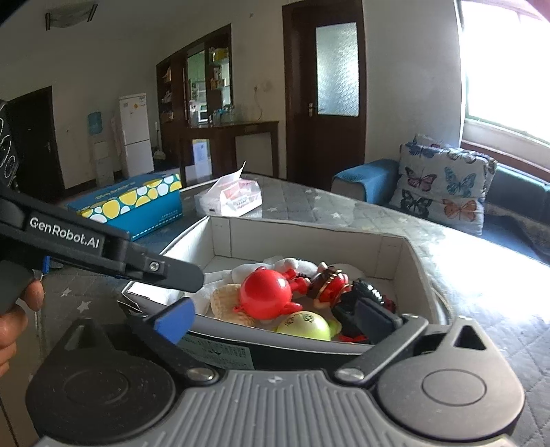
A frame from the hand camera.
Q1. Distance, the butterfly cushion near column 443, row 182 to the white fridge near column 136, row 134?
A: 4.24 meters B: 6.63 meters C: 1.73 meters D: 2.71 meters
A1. A

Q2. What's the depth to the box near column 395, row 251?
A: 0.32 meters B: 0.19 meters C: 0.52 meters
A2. A

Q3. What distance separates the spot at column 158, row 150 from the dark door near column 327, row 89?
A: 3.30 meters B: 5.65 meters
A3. A

